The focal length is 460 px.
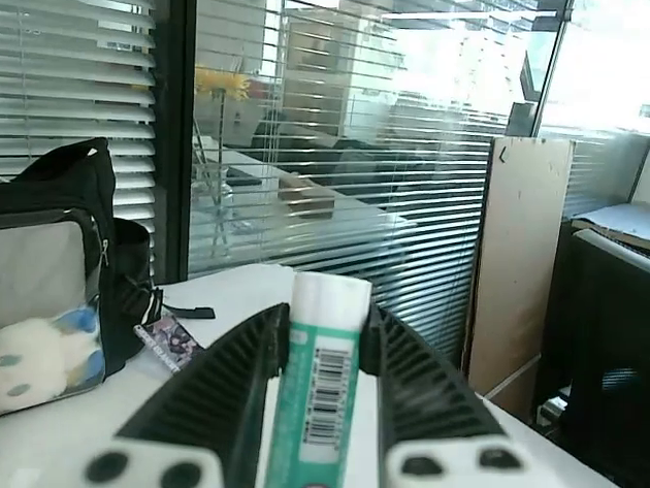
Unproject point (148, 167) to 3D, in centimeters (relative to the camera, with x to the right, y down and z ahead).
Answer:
(-24.1, -10.4, 64.1)

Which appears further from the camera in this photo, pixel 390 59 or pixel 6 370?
pixel 390 59

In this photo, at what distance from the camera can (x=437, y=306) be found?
1.17 metres

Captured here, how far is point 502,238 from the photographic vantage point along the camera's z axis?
1056 mm

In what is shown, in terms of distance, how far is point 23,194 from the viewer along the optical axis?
15.41 inches

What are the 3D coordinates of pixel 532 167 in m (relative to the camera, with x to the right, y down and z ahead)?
(0.485, -0.178, 1.078)

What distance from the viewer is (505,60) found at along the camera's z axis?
101.0 cm

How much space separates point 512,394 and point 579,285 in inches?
32.29

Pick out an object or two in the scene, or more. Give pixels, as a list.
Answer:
- glue stick (324, 391)

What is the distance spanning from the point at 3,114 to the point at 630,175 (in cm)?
165.3

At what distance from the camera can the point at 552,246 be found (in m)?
1.22

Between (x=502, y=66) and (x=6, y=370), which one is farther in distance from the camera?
(x=502, y=66)

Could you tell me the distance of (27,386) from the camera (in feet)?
1.34

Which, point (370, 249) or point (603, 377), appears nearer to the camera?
point (603, 377)

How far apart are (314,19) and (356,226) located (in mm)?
382

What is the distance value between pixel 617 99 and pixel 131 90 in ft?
4.24

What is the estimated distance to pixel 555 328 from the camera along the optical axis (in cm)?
131.2

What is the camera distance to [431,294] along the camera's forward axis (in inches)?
44.81
